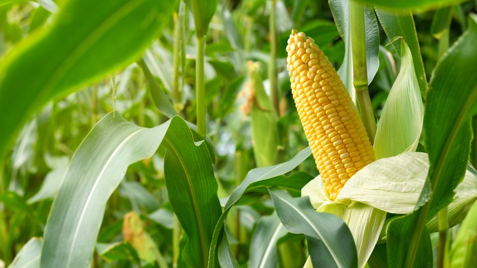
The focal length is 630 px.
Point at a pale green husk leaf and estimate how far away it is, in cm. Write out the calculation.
Pixel: (400, 112)
Edges: (393, 155), (406, 45)
Size in the image = √((406 - 393)² + (155 - 45)²) = 111 px
Actual size ≈ 11.3 cm
Distance = focal length · actual size / size in the image = 630 · 11.3 / 111 = 64.1 cm
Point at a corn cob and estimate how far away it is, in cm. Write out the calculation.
Pixel: (326, 114)
Edges: (294, 29), (349, 177)
Size in the image = √((349 - 294)² + (177 - 29)²) = 158 px
Actual size ≈ 15.7 cm
Distance = focal length · actual size / size in the image = 630 · 15.7 / 158 = 62.6 cm
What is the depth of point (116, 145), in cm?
59.8
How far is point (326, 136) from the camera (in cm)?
62.4
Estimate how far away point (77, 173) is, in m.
0.584
